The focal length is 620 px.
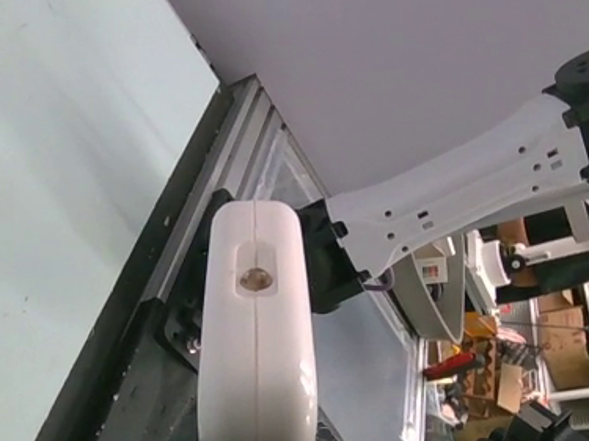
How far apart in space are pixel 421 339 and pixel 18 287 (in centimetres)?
68.3

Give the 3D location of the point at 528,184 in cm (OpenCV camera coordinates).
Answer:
(17.1, -2.6, 45.8)

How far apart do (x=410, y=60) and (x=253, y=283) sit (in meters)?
0.668

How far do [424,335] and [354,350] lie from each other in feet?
0.674

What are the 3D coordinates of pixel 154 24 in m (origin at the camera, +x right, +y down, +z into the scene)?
(-0.138, -0.192, 0.614)

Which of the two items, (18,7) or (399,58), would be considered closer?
(18,7)

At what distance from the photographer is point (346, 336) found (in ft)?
2.420

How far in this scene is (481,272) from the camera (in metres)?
1.121

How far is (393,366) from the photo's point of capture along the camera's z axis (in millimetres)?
838

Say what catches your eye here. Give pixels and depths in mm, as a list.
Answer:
- remote control (256,350): 85 mm

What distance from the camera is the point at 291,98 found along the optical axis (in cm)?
77.8

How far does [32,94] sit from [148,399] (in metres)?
0.245

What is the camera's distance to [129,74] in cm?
55.9

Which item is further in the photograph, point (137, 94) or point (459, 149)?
point (137, 94)

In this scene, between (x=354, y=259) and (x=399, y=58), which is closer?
(x=354, y=259)

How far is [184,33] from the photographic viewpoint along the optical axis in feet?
2.150

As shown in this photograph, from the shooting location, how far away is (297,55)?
0.747m

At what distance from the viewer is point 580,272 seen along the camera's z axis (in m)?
1.151
